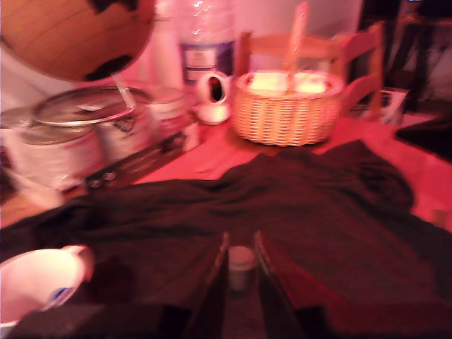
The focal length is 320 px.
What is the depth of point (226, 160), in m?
0.623
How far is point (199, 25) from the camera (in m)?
0.742
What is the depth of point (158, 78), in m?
0.779
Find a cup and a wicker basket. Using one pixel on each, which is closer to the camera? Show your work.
Cup: pixel (39, 279), depth: about 31.3 cm
Wicker basket: pixel (295, 118), depth: about 62.0 cm
Depths: 31.3 < 62.0
Closer to the camera: cup
